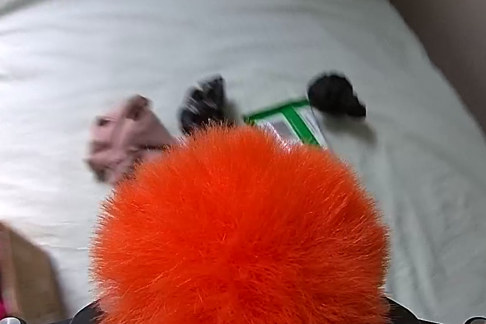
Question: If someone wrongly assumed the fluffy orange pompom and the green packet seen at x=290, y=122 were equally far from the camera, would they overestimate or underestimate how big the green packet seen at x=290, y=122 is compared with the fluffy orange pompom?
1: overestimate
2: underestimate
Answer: 2

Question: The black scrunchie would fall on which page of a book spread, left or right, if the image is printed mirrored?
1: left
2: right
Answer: 1

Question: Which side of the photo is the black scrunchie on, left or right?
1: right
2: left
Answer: 1

